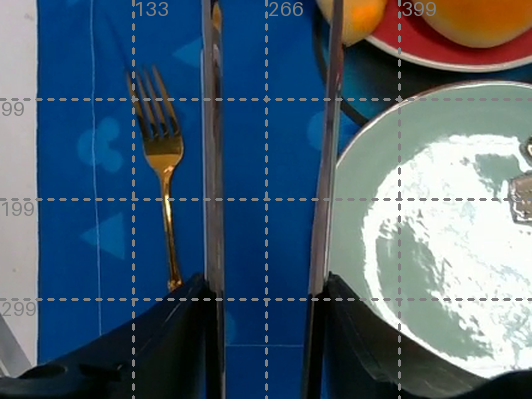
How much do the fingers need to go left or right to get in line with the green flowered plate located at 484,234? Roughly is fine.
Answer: Right: 12 cm
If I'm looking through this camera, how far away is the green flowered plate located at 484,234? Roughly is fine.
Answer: About 28 cm
